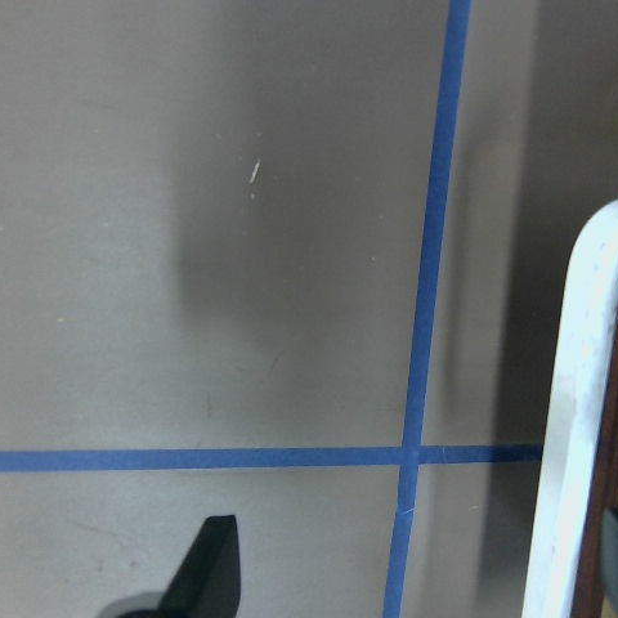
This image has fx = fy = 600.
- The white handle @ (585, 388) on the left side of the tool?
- no
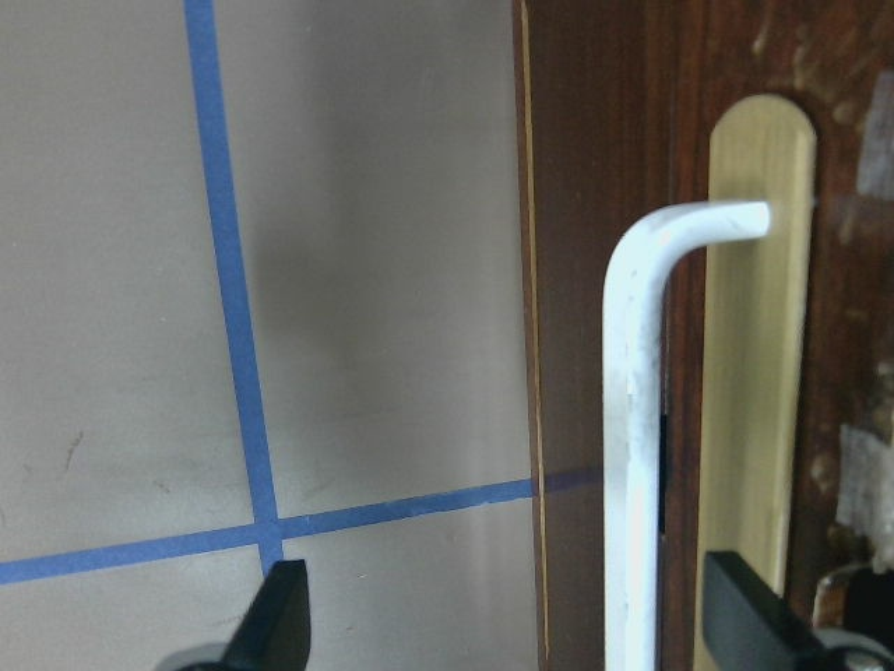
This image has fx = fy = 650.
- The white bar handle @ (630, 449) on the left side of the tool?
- no
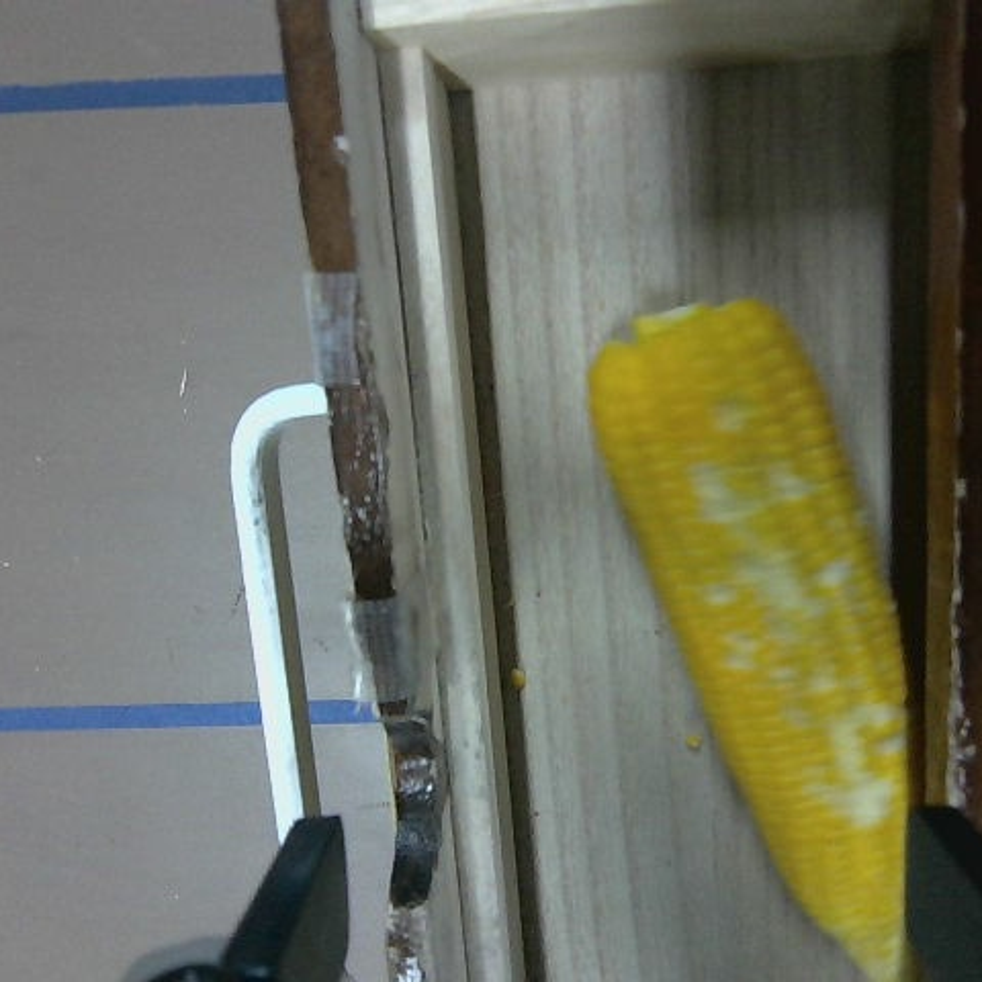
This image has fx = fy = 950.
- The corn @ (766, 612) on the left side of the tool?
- no
